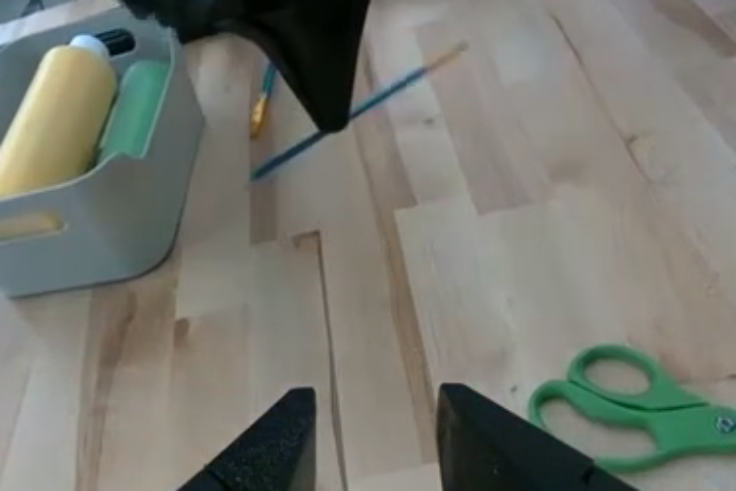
In this image, is the brush at (420, 73) less than 90 centimetres from the tips of the fingers? (yes/no)
yes
Are my finger tips less than 70 centimetres off from the short orange stick at (262, 105)? (yes/no)
yes
Question for the scene: gripper goes 13 centimetres ahead in its facing direction — is the green bottle at (136, 110) still beyond it? (yes/no)
yes
Report the green bottle at (136, 110)'s offset above or below the gripper's aim line in the gripper frame. Answer in cm. No need to be exact. Positive means down.
-3
Right or left: which way to slide the gripper toward the green bottle at (136, 110)?
left
